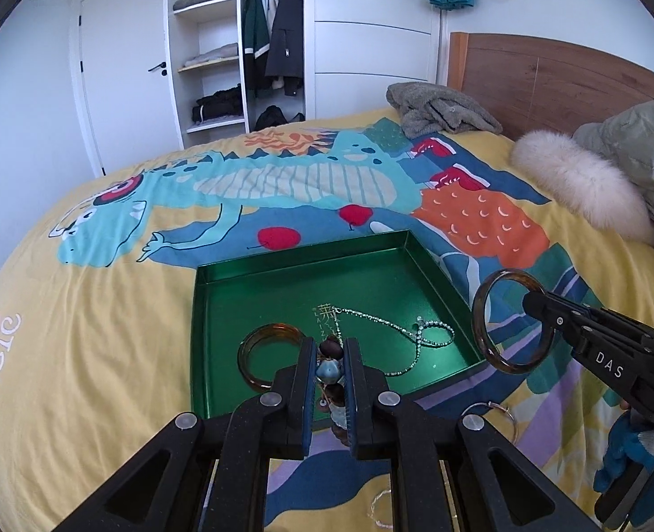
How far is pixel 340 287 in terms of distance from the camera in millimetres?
347

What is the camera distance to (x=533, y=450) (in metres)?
0.169

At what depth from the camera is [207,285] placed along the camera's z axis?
1.128 ft

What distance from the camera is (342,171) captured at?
59.9 centimetres

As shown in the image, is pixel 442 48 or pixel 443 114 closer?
pixel 443 114

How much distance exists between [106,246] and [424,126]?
842 millimetres

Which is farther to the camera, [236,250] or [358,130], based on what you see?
[358,130]

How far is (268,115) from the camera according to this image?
1.458 meters

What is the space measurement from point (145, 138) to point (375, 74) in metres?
1.729

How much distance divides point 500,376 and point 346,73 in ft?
4.783

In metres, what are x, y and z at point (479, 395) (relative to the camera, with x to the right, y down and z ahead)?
(0.160, 0.135, 0.234)

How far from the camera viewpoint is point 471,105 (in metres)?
0.633

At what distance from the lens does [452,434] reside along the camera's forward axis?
62 mm

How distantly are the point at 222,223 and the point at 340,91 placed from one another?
3.861 ft

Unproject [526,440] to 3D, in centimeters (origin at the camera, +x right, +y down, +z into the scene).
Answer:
(20.3, 17.5, 18.0)

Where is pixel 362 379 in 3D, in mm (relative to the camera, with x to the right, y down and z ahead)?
(12, 39, 88)

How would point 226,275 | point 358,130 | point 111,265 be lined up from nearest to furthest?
1. point 226,275
2. point 111,265
3. point 358,130

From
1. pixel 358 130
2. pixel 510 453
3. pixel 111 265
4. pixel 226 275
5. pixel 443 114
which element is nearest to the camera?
pixel 510 453

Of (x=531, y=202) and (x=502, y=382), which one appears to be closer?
(x=502, y=382)

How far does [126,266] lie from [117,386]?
0.226 meters

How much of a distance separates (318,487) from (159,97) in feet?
7.454

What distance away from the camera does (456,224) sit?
42.6cm

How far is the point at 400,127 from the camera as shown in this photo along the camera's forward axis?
79.2 cm
